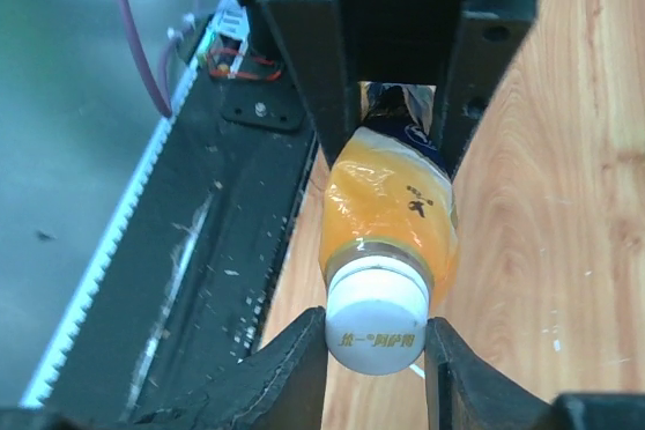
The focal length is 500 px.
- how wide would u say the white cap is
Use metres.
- 0.028 m
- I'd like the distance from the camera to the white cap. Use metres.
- 0.134 m
